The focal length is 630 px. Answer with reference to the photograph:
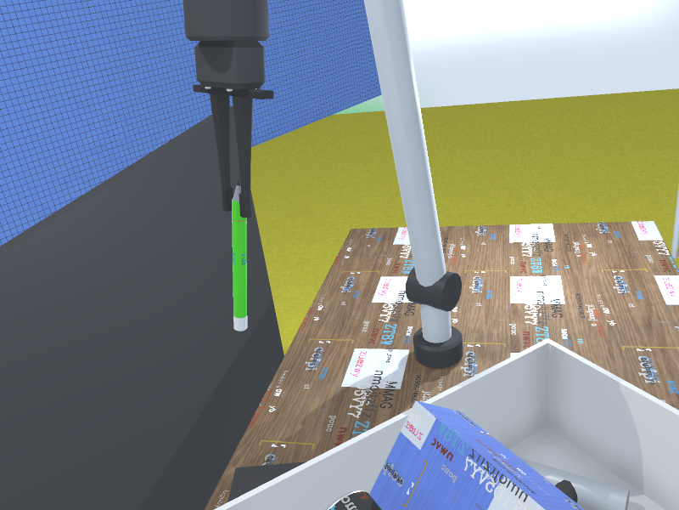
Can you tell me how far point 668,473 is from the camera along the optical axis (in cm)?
59.1

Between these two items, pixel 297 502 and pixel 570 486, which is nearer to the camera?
pixel 297 502

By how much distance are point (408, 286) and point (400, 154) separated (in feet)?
0.64

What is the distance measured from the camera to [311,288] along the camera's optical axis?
2417 mm

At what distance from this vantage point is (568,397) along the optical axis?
682 mm

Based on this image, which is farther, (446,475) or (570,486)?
(570,486)

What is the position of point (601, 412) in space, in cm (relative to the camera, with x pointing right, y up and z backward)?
(26.9, -16.2, -64.4)

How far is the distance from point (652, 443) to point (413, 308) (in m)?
0.46

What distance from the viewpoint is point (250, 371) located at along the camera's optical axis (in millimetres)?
1356

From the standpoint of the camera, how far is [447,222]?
9.234 feet

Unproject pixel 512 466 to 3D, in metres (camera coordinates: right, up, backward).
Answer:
(0.133, -0.163, -0.484)

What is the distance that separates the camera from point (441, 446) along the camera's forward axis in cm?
50.4

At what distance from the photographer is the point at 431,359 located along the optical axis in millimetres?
854

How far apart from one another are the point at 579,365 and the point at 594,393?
3.2cm

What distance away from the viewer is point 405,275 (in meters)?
1.12

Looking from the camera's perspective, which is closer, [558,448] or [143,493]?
[558,448]

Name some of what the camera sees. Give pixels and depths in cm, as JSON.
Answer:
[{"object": "marker", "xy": [239, 263], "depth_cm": 55.4}]

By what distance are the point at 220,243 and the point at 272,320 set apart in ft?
1.07
